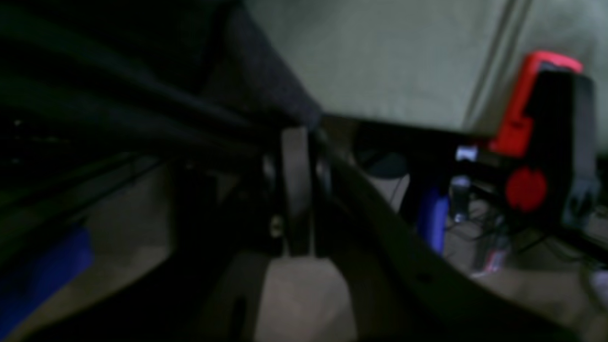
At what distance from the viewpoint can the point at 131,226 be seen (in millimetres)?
915

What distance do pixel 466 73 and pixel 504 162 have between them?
0.182 ft

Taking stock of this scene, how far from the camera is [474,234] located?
0.97 meters

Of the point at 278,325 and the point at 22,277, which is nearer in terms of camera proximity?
the point at 22,277

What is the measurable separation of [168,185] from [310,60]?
85.5 centimetres

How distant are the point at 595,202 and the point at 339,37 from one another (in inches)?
5.51

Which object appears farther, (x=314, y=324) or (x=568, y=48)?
(x=314, y=324)

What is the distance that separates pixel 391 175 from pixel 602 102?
740 millimetres

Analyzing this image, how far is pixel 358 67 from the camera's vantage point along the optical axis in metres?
0.15

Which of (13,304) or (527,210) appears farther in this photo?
(13,304)

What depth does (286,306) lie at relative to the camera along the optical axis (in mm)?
1020

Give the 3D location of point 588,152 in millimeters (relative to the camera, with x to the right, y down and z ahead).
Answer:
(129, -8, 134)

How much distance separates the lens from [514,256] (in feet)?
3.19

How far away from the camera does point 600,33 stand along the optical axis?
0.520 feet

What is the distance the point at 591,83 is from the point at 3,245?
1.311 feet

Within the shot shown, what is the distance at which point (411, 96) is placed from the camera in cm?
16.0

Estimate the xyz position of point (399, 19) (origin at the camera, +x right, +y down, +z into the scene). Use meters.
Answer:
(0.047, -0.075, 0.149)

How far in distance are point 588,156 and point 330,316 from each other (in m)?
1.04

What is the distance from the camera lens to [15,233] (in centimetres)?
24.8

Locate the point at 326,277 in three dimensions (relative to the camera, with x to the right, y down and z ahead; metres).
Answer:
(0.076, 0.359, 1.007)

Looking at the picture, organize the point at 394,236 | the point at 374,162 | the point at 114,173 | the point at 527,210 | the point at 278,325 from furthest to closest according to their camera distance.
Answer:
the point at 278,325 > the point at 374,162 > the point at 114,173 > the point at 527,210 > the point at 394,236

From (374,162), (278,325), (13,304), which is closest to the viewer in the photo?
(13,304)

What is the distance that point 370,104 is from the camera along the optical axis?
15.9 cm
